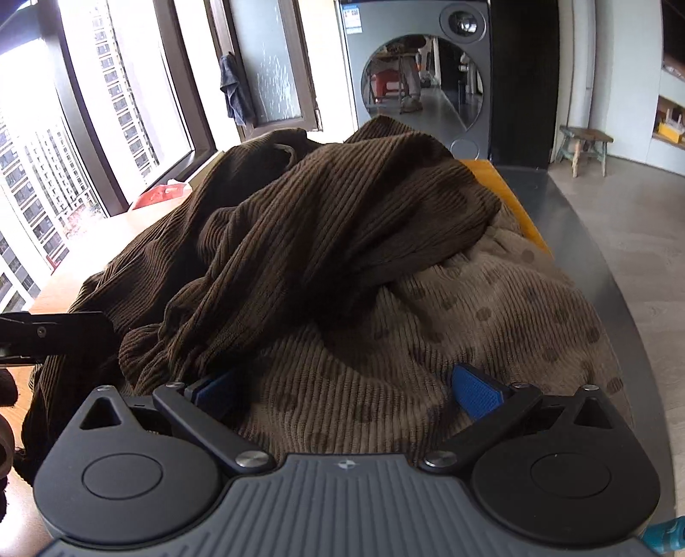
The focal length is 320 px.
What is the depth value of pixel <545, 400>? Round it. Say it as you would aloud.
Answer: eight centimetres
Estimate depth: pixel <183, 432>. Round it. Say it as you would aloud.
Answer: seven centimetres
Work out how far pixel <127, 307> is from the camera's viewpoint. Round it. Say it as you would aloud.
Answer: eighteen centimetres
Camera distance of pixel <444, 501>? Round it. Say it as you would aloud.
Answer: five centimetres
